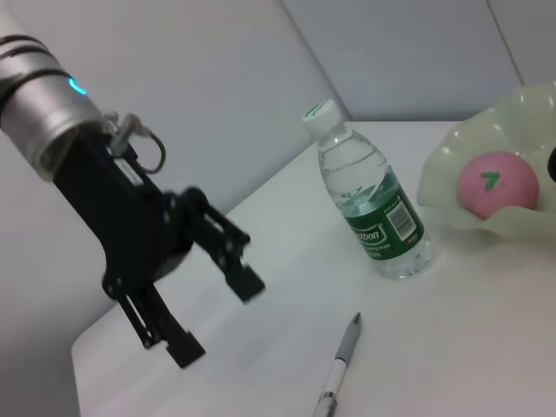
Where along the depth axis is the spot at [109, 330], counting from the camera?
a. 788mm
b. 1183mm
Answer:
a. 788mm
How far off is the green label at pixel [380, 233] from whoever took this picture?
a. 91mm
b. 157mm
c. 467mm
d. 271mm
Answer:
c. 467mm
hey which is further back, the spot at [411, 247] or the spot at [209, 314]
a. the spot at [411, 247]
b. the spot at [209, 314]
Answer:
b. the spot at [209, 314]
Give me the depth of the spot at [171, 279].
a. 812mm
b. 577mm
Answer:
a. 812mm
quick check: the spot at [433, 23] or the spot at [170, 126] closer to cam?
a. the spot at [170, 126]
b. the spot at [433, 23]
Answer:
b. the spot at [433, 23]
distance camera the spot at [525, 247]
a. 442mm
b. 277mm
c. 705mm
Answer:
a. 442mm
